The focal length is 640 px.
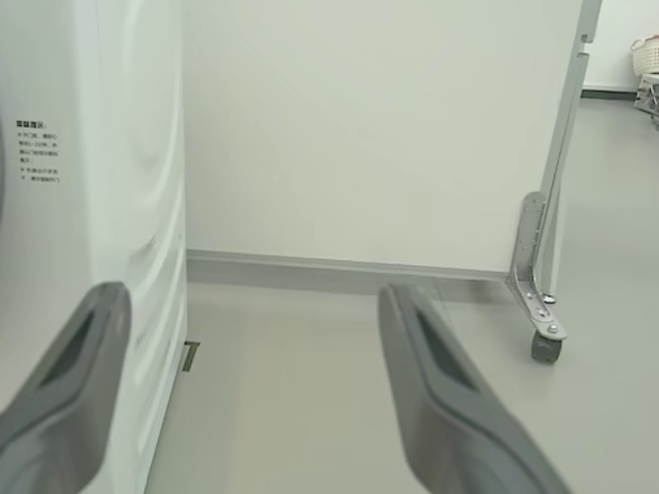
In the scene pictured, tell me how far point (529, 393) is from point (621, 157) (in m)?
1.623

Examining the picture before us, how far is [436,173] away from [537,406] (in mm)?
405

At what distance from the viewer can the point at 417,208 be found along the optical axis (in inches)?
45.09

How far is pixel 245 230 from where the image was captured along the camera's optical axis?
114.9 cm

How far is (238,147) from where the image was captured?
1087mm

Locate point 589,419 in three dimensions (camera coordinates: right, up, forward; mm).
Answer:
(363, -245, 951)

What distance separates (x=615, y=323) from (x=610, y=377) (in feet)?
0.664

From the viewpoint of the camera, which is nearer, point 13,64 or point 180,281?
point 13,64

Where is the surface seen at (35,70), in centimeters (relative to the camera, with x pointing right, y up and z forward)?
(-20.1, 12.2, 42.1)

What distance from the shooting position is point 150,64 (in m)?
0.637

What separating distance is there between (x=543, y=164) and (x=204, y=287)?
2.104ft

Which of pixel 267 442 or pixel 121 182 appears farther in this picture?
pixel 267 442

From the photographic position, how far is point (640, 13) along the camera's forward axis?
3620 mm

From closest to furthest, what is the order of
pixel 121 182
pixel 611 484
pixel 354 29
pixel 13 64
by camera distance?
pixel 13 64 < pixel 121 182 < pixel 611 484 < pixel 354 29

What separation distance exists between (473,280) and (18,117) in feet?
3.060

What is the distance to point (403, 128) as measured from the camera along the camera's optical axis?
1084mm

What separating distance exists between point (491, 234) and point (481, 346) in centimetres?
19.8

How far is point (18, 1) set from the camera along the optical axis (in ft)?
1.325

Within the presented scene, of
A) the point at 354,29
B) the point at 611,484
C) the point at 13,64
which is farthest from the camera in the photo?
the point at 354,29

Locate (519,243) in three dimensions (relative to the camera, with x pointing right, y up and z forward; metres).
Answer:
(0.324, 0.004, 1.179)

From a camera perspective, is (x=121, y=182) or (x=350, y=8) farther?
(x=350, y=8)

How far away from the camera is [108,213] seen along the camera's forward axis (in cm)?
49.6

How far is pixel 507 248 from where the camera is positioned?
1183 mm
